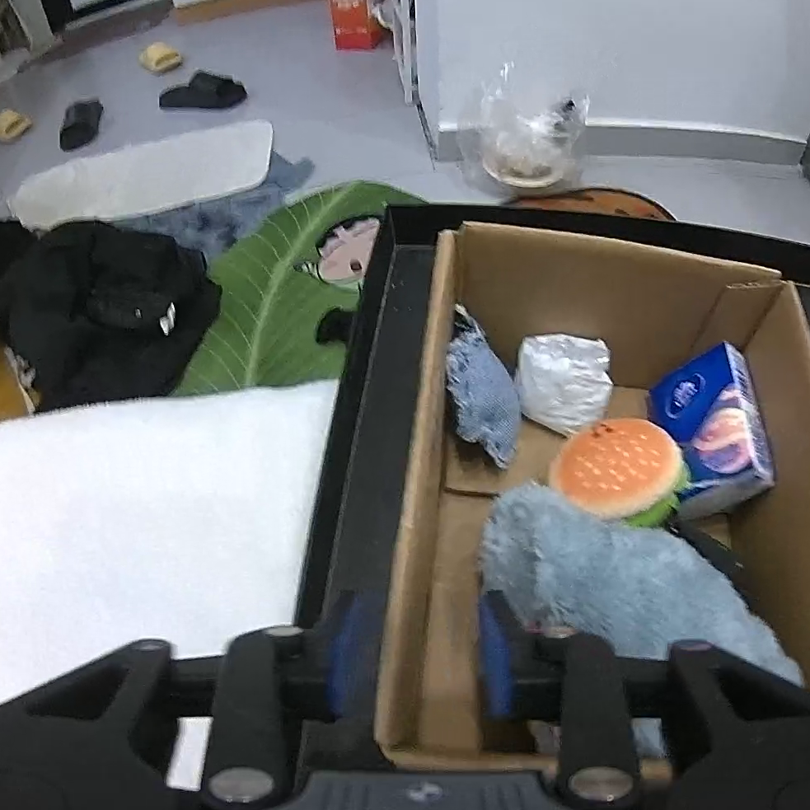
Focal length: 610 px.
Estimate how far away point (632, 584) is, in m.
0.18
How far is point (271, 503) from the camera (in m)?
0.29
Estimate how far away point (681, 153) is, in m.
1.17
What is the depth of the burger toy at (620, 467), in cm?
26.1
